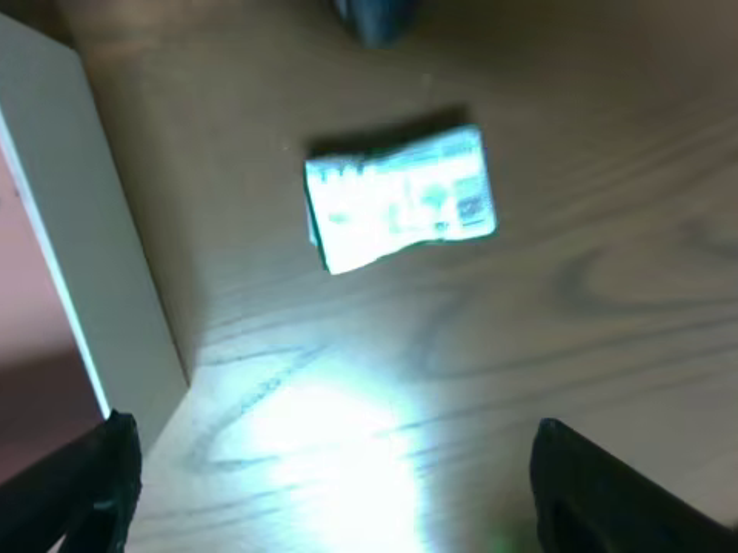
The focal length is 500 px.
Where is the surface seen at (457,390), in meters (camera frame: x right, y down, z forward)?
(0.051, 0.067, 0.296)

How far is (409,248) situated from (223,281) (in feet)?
0.34

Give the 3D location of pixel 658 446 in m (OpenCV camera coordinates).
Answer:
(0.177, 0.104, 0.316)

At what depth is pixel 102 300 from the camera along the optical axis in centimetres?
20.0

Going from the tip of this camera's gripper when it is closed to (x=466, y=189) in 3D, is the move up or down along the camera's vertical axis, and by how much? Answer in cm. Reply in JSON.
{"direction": "up", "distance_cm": 7.6}

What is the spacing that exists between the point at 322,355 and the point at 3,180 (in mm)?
195

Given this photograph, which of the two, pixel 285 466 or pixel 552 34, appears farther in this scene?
pixel 285 466

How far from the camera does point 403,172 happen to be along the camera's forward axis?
239 millimetres

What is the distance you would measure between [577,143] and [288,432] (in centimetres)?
22.9

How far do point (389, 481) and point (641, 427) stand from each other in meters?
0.16

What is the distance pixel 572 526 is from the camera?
85 millimetres

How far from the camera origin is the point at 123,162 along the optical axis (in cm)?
25.6

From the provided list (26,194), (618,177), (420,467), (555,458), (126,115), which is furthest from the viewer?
(420,467)

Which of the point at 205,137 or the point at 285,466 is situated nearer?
the point at 205,137

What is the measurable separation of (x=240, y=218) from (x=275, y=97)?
6.6 centimetres

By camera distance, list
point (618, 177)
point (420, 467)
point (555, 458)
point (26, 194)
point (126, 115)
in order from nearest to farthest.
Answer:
point (555, 458) < point (26, 194) < point (126, 115) < point (618, 177) < point (420, 467)

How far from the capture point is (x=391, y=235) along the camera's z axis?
243mm

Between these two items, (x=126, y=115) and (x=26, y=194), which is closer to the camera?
(x=26, y=194)

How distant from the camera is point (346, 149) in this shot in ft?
0.87

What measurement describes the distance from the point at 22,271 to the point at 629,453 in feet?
1.21

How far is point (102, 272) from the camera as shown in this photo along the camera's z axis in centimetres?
20.7

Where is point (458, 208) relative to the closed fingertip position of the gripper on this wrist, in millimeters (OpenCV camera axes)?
(49, -67, 149)

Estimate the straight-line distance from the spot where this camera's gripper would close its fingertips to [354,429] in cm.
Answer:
20.8

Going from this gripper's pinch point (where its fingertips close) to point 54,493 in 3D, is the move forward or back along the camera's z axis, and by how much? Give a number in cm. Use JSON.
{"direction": "back", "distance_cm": 2.8}

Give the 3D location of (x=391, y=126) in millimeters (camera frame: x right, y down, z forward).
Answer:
(11, -79, 265)

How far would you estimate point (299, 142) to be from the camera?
26.2 centimetres

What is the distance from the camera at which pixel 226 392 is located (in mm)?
283
